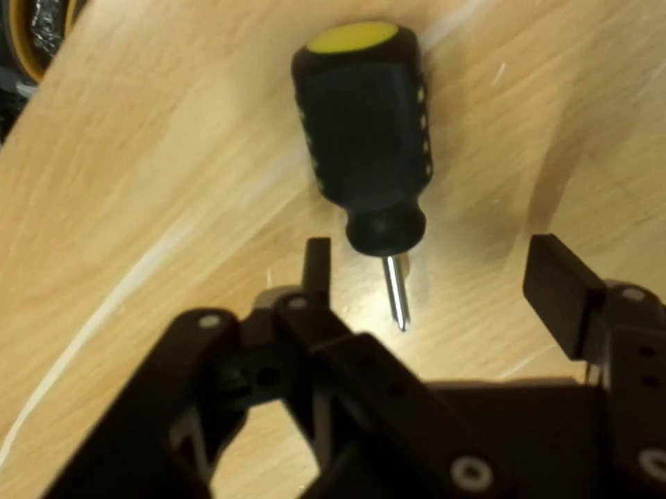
> Let me check the distance from the screwdriver at pixel (x=368, y=131) to point (x=544, y=213). In m, please. Just the number.
0.087
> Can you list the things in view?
There is a stubby screwdriver, a black gripper, a wooden surface and part of a dark object with a yellowish rim in the corner.
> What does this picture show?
A stubby black and yellow screwdriver lies on a light wooden surface in front of a black robotic gripper.
> Camera-to-screwdriver at pixel (x=368, y=131) range (m)? Just the number.
0.156
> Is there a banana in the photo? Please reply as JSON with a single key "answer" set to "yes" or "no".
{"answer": "no"}
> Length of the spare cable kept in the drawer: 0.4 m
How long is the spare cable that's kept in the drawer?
The spare cable in the drawer is 0.4 m long.
